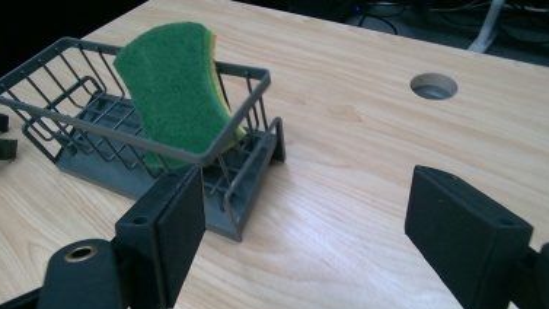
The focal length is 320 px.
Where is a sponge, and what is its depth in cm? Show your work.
Location: (163, 63)
Edge pixels: (135, 109), (214, 74)
Size in pixels = √((214 − 135)² + (109 − 74)²) = 86 px
Physical size ≈ 6.4 cm
Depth = focal length × physical size ÷ size in pixels = 320 × 6.4 ÷ 86 = 23.8 cm
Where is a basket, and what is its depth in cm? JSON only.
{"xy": [66, 92], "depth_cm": 32.2}
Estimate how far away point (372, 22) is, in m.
1.67
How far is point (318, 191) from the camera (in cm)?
28.5
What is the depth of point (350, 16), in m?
1.72
